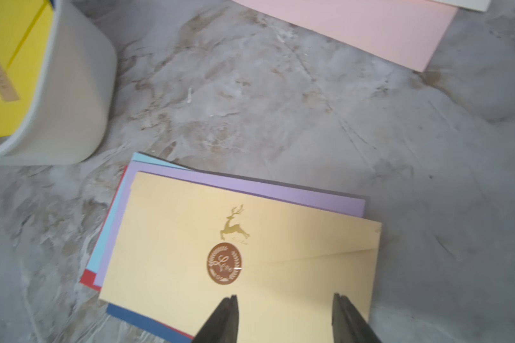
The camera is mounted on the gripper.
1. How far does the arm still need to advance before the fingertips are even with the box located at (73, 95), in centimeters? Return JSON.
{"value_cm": 13.7}
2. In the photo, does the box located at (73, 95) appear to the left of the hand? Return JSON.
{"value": true}
